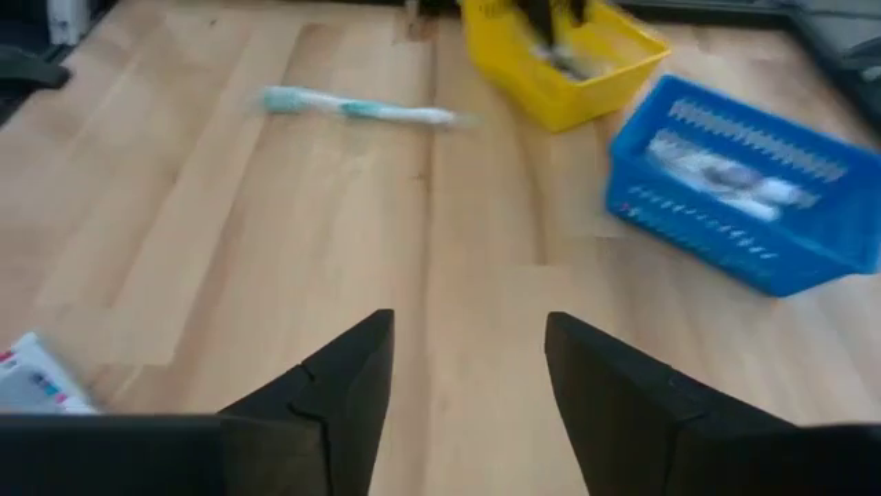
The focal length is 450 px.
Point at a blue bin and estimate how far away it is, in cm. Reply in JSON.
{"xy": [788, 254], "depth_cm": 25.2}
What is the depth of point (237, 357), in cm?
24.3
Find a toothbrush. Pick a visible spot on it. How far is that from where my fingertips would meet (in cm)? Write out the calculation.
Where the fingertips would meet: at (480, 325), depth: about 10.9 cm
Toothbrush: at (285, 98), depth: about 36.0 cm
Forward = object depth - fingertip depth = 36.0 - 10.9 = 25.1 cm
Right of the fingertips: about -13.3 cm
Down from the fingertips: about -14.0 cm
Distance = sqrt(forward^2 + right^2 + down^2) = sqrt(25.1^2 + (-13.3)^2 + (-14.0)^2) = 31.7 cm
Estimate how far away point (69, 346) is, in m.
0.24
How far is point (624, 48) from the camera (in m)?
0.38
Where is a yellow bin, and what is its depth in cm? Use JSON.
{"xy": [565, 102], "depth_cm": 33.3}
